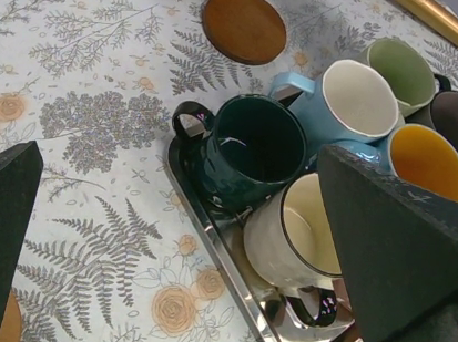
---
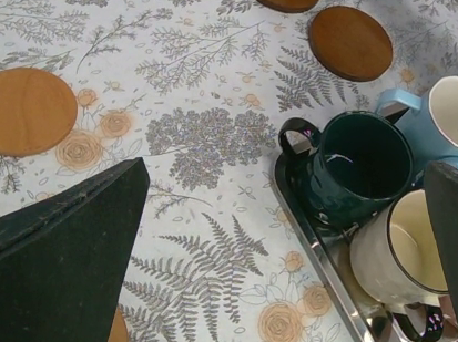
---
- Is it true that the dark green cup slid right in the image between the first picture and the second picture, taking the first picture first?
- Yes.
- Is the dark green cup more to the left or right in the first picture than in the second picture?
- Left.
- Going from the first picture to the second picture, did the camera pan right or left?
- Left.
